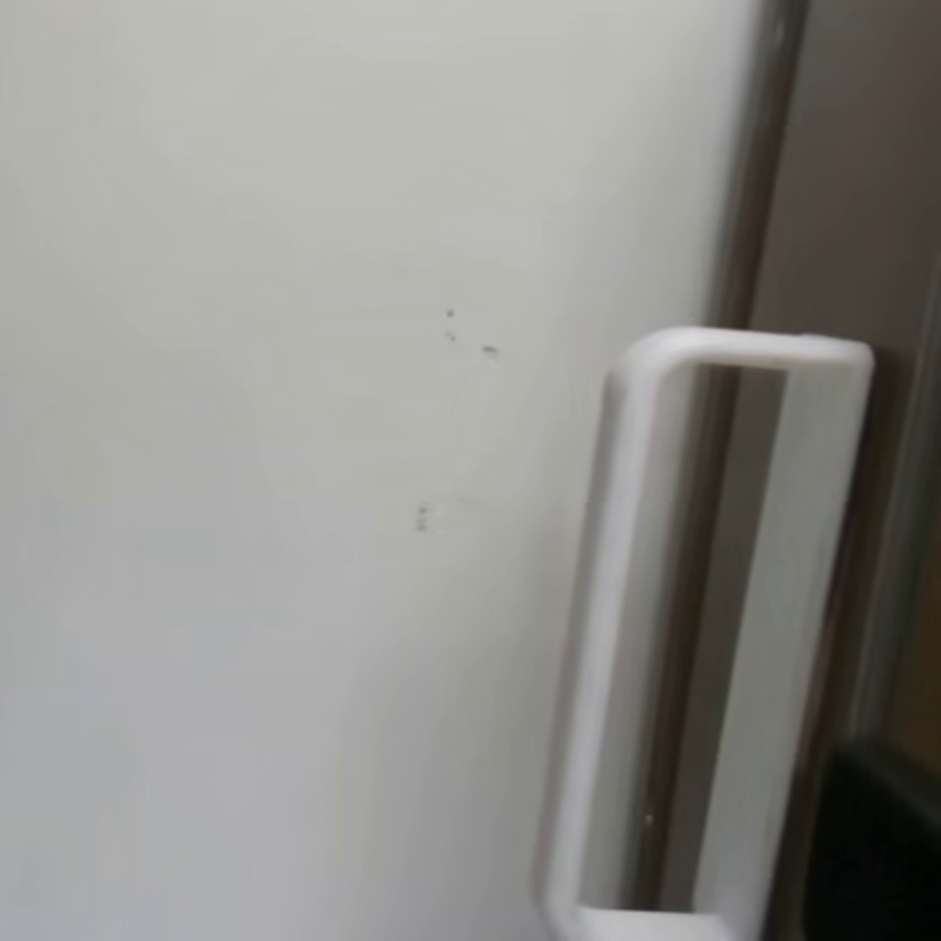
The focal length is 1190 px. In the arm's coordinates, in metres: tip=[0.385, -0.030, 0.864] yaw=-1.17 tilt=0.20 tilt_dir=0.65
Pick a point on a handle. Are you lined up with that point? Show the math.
Handle: at (830, 371)
Spot straight below the gripper: (338, 486)
Gap right in the picture ≈ 0.072 m
Gap up in the picture ≈ 0.034 m
Picture right, in the arm's axes = (cos(yaw), sin(yaw)) = (cos(-1.17), sin(-1.17)) = (0.390, -0.921)
Picture up, in the arm's axes = (-sin(yaw), cos(yaw)) = (0.921, 0.390)
Move = gap right × picture right + gap up × picture up = 0.072 × (0.390, -0.921) + 0.034 × (0.921, 0.390) = (0.059, -0.053) m
Target = tip + move = (0.385, -0.030) + (0.059, -0.053) = (0.444, -0.083) m
Distance to move = √(0.059² + (-0.053)²) = 0.079 m
Lined up (within 0.02 m)? 0.079 ≥ 0.02, so no
